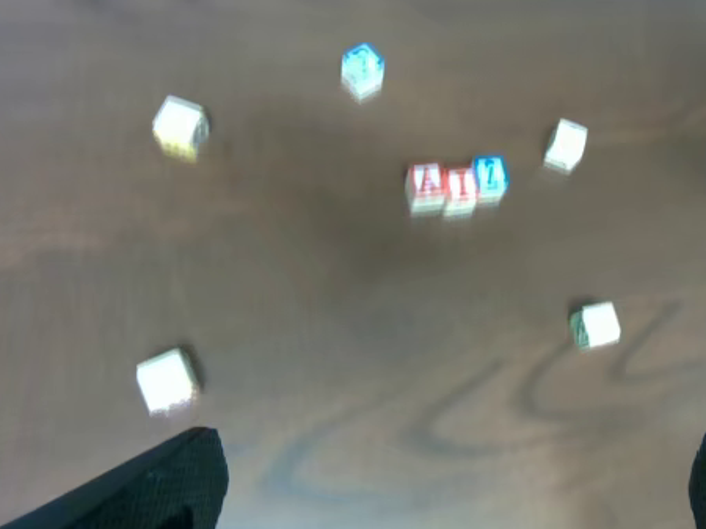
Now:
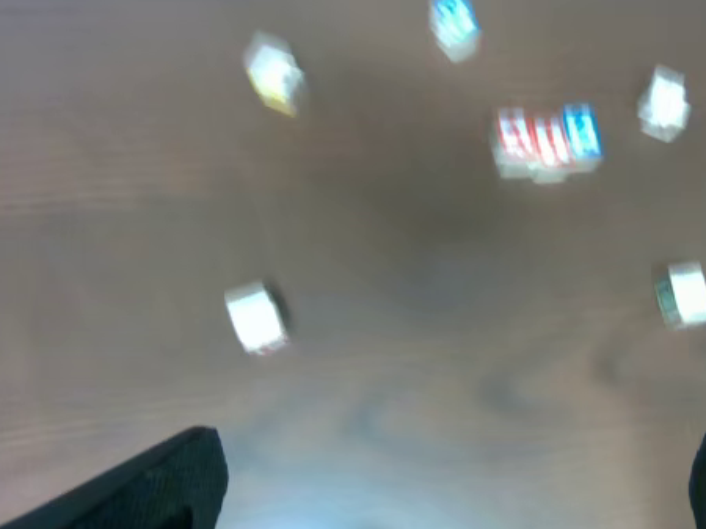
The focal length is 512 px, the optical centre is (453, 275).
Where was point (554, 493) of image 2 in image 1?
out of view
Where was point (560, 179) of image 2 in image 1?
[469, 213]
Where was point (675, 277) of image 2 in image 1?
[587, 310]
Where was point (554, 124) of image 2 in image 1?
[466, 173]
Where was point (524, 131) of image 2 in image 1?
[438, 179]
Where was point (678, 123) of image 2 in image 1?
[578, 156]
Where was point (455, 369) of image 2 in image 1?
[376, 413]
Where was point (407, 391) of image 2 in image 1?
[328, 439]
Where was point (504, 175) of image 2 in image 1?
[417, 216]
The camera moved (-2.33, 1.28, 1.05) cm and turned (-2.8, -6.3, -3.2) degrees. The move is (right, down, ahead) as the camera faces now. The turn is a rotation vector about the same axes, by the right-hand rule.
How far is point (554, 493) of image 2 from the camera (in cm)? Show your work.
Same point in image 1: out of view, so can't triangulate
Depth by eye ~ 39.7 cm
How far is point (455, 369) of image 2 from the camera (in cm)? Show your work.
Same point in image 1: (376, 413)
Lens distortion: small
With the camera's turn undone = (376, 413) rotated by (2.8, 6.3, 3.2) degrees = (427, 382)
Disparity in x = 427 - 455 = -28 px
Pixels from centre = 427 - 453 = -26 px
Depth = (focal length * move right - pixels from centre * move ahead) / disparity = (512 * (-2.33) - (-26) * 1.05) / (-28) = (-1192.96 - (-27.3)) / (-28) = -1165.66 / (-28) = 41.6 cm
